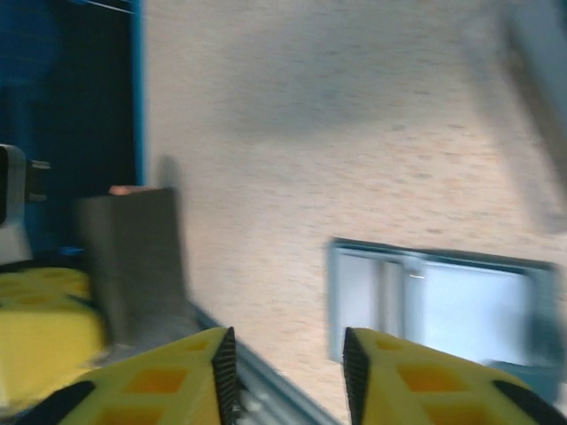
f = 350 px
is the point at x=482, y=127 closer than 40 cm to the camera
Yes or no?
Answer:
Yes.
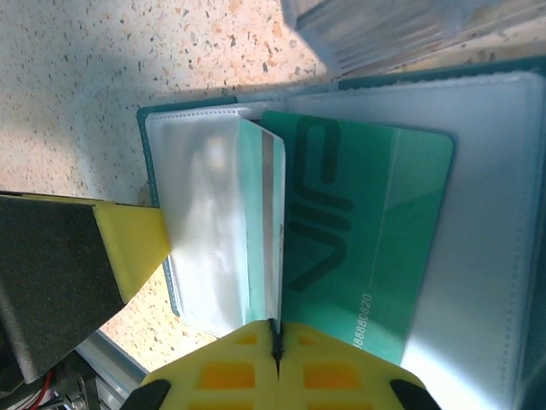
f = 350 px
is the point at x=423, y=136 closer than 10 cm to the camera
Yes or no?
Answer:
Yes.
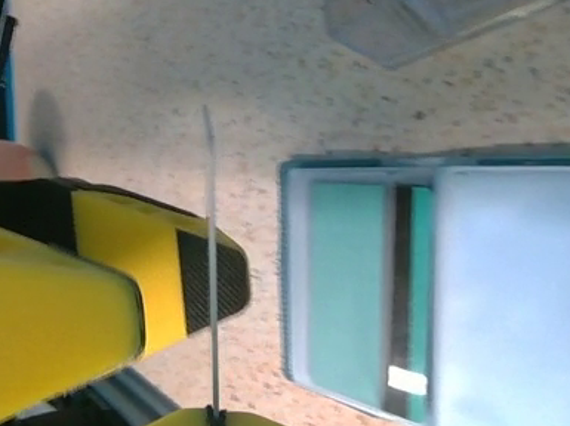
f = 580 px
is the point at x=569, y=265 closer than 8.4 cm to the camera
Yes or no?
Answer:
No.
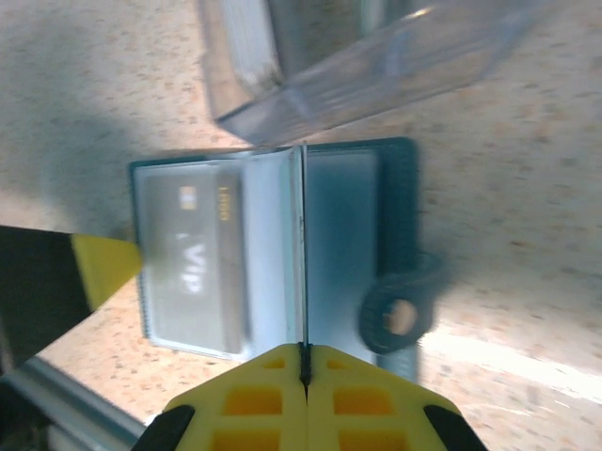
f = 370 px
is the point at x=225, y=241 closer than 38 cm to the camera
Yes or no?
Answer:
Yes.
